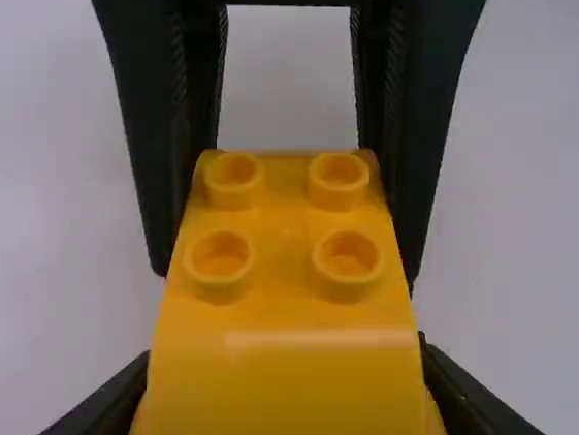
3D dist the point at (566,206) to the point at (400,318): 12.4 cm
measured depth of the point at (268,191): 6.9 cm
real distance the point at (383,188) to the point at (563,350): 8.4 cm
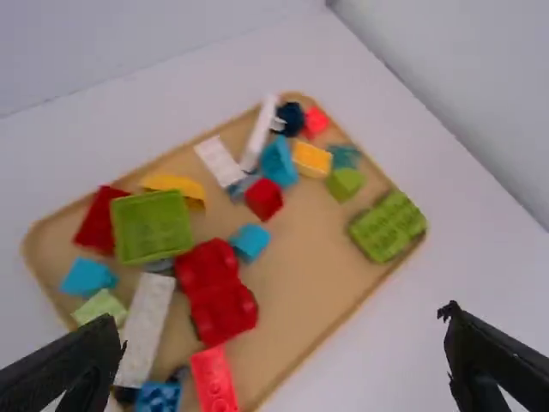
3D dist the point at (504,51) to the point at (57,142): 56.5 cm
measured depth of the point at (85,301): 30.3 cm
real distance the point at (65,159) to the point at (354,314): 36.1 cm
